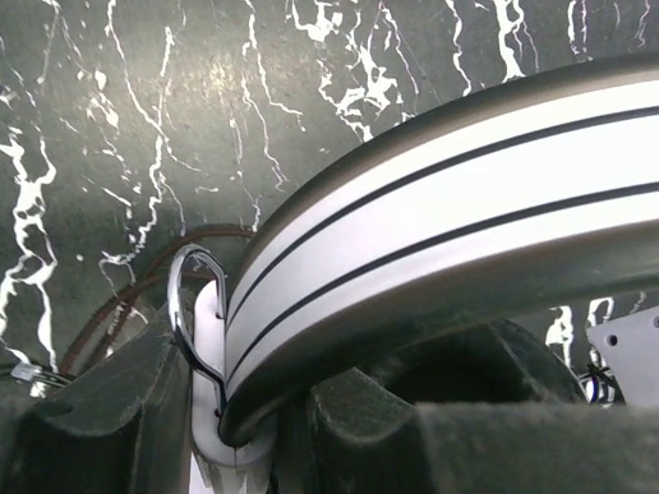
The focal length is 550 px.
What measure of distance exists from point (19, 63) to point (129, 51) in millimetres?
59

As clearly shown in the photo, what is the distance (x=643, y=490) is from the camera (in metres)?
0.034

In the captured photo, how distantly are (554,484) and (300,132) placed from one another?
0.319 m

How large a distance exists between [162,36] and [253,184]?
100mm

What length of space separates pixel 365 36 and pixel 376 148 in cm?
28.3

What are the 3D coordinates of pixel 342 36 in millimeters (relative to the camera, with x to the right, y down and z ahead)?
(7, -129, 341)

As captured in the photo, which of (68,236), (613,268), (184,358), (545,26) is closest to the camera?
(613,268)

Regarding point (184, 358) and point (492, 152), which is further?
point (184, 358)

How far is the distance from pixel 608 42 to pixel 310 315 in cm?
41.5

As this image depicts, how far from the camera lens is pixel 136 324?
0.319 meters

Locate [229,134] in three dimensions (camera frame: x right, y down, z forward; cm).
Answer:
(-6.0, -6.7, 32.3)

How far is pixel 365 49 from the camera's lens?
1.140 feet

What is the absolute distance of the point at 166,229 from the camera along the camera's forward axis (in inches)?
12.48

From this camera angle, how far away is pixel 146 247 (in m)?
0.314

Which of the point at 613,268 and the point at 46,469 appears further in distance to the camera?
the point at 613,268

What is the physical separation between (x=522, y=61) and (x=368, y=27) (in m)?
0.114

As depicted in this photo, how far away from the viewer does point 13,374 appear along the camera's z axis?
11.56 inches

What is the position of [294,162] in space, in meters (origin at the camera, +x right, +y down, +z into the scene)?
(-0.023, -0.052, 0.341)

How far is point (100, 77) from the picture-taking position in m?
0.290

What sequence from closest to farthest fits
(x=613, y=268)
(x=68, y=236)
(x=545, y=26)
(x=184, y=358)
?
1. (x=613, y=268)
2. (x=184, y=358)
3. (x=68, y=236)
4. (x=545, y=26)

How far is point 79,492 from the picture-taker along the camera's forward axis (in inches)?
1.93

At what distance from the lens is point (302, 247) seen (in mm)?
88
